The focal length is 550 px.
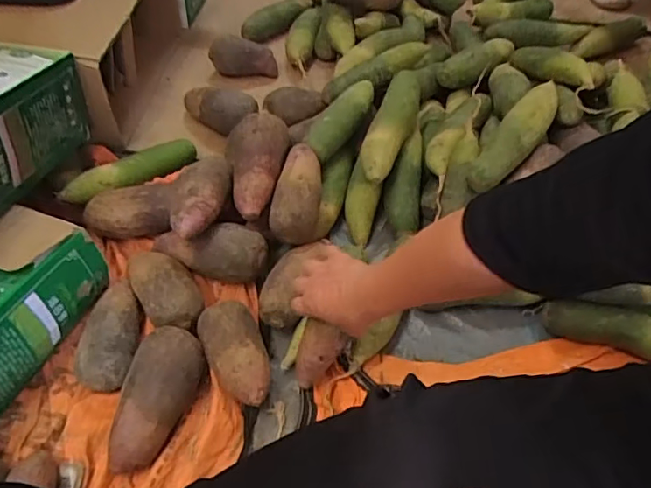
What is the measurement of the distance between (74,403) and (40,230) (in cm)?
21.6

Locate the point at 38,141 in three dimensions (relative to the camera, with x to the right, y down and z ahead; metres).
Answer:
(-0.385, -0.138, 0.735)

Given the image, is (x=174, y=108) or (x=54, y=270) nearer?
(x=54, y=270)

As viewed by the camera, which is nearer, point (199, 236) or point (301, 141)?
point (199, 236)

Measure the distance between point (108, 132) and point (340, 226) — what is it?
0.422 metres

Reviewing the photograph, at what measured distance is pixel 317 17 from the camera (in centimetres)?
116.1

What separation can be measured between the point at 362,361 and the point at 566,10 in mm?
1090

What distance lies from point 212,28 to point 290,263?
76.0 cm

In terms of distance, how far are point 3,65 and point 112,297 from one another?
336 millimetres

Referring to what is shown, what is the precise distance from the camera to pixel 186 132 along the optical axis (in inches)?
40.30

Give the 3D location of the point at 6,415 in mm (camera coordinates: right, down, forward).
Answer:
(-380, 205, 652)

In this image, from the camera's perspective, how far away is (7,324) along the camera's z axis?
604mm

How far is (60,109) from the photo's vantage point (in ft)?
2.548

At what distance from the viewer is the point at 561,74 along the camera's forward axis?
2.891ft

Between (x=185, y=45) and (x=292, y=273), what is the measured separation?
0.693 m

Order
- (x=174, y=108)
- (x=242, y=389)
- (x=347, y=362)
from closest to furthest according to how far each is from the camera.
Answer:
(x=242, y=389), (x=347, y=362), (x=174, y=108)

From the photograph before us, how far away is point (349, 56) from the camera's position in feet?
3.326

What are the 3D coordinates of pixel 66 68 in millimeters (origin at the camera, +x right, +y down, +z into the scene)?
(-369, -250, 779)

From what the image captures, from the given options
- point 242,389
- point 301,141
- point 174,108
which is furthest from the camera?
point 174,108

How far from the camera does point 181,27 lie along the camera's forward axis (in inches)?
46.54

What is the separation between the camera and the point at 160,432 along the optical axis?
0.617 meters

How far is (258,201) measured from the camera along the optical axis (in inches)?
29.88
